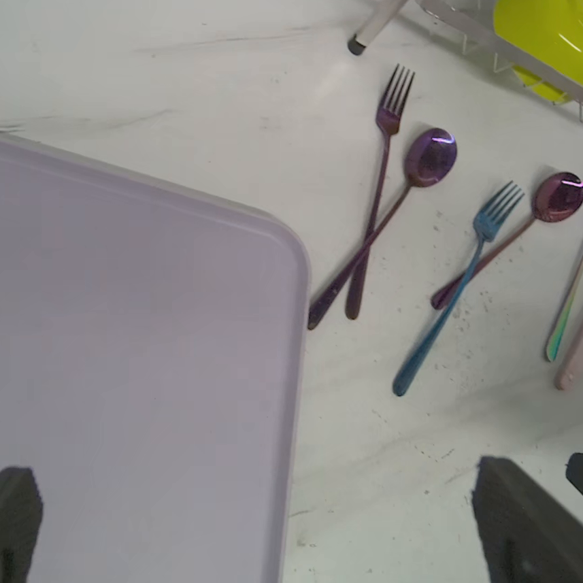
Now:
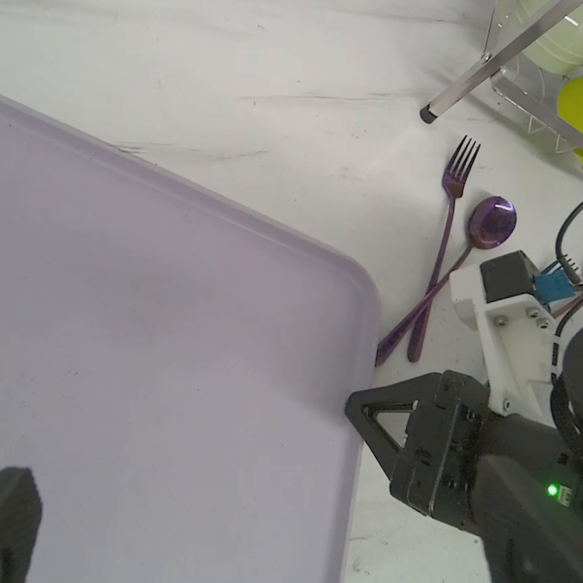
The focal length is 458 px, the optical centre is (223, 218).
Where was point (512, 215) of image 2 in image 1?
[452, 147]
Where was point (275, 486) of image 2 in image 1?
[203, 476]
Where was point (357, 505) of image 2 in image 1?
[296, 479]
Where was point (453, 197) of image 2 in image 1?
[388, 135]
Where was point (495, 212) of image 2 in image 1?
[433, 146]
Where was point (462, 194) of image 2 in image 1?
[398, 130]
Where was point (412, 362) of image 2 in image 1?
[351, 320]
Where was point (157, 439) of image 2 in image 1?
[63, 450]
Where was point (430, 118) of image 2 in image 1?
[359, 48]
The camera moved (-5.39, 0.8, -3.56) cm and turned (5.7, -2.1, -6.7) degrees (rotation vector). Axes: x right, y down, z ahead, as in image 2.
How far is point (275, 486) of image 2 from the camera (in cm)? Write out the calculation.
Same point in image 1: (203, 476)
Lens distortion: small, but non-square pixels can throw off triangulation
Depth by eye ≈ 29.1 cm
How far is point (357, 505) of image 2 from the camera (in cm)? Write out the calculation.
Same point in image 1: (296, 479)
Lens distortion: small, but non-square pixels can throw off triangulation
Depth by eye ≈ 30.6 cm
